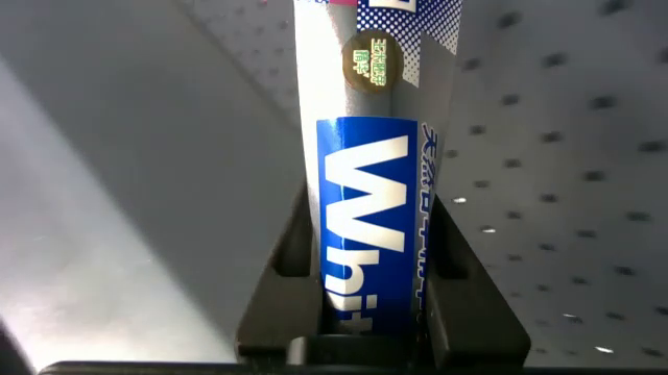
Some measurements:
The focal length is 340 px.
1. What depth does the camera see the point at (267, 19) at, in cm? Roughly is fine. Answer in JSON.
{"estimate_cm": 31}
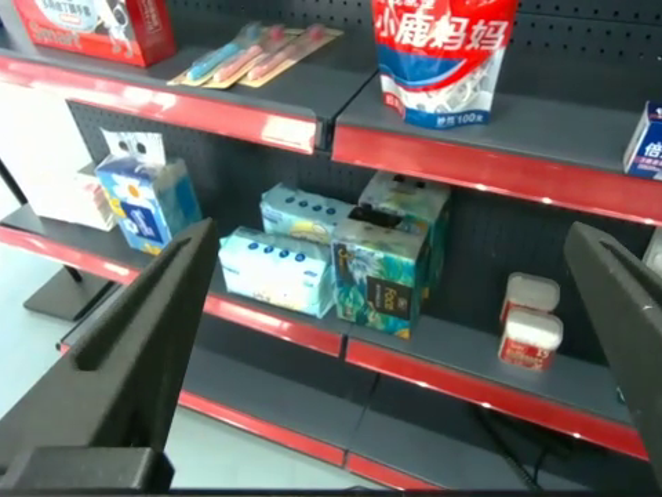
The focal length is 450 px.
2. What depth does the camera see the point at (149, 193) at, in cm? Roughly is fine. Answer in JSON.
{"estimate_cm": 80}
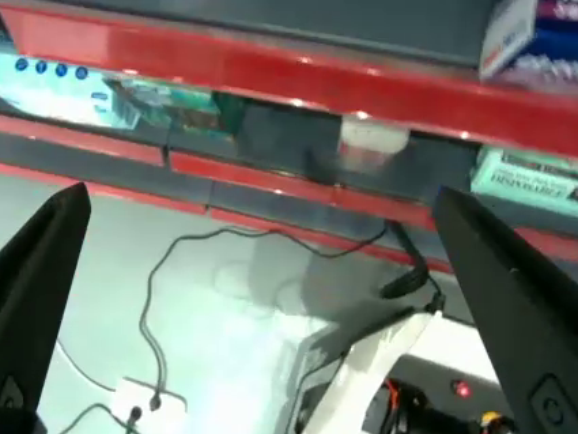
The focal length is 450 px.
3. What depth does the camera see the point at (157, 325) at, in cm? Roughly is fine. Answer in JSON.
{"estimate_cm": 116}
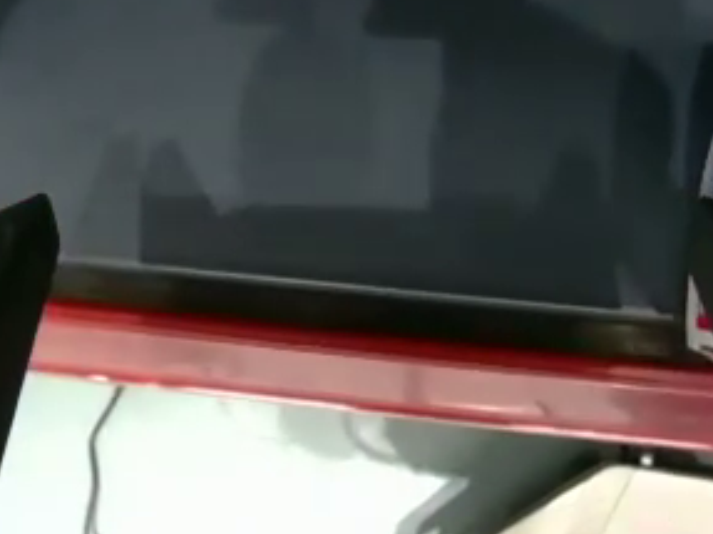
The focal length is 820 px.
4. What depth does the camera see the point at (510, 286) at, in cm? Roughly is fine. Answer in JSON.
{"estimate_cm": 17}
